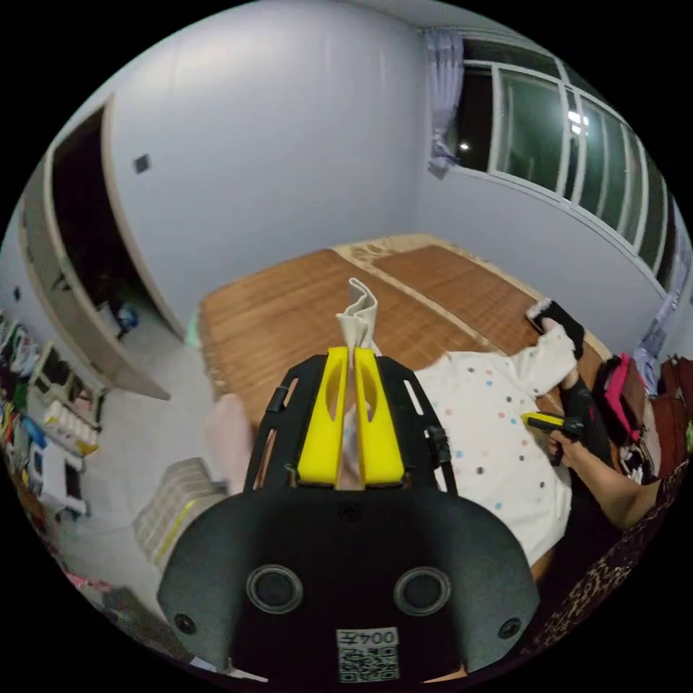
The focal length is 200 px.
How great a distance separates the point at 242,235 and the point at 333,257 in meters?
0.815

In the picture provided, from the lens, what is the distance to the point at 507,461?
41.4 centimetres

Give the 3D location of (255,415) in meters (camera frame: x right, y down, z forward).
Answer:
(-0.257, 0.169, 0.511)

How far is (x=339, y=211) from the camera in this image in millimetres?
1662

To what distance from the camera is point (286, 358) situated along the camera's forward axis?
64.8cm

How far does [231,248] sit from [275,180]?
24.65 inches

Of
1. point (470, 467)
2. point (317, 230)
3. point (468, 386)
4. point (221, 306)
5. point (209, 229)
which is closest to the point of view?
point (470, 467)

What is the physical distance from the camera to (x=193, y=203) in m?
0.883

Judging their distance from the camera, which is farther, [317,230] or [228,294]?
[317,230]

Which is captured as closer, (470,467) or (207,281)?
(470,467)

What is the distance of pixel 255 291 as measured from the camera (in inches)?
35.06

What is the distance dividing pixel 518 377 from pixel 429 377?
34.9 centimetres

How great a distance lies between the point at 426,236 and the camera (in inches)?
56.94

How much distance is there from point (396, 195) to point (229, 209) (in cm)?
177.1

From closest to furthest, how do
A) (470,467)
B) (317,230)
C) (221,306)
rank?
(470,467) < (221,306) < (317,230)

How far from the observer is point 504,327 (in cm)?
76.0

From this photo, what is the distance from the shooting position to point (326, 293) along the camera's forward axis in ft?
2.925

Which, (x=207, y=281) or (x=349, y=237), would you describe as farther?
(x=349, y=237)

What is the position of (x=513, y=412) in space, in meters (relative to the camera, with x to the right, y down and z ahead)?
(0.513, 0.184, 0.502)

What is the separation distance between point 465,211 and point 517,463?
248.3 centimetres

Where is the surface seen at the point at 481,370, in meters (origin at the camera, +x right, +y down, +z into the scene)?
(0.444, 0.057, 0.603)

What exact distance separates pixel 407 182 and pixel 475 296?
191.6 cm

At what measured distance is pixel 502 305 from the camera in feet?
2.869
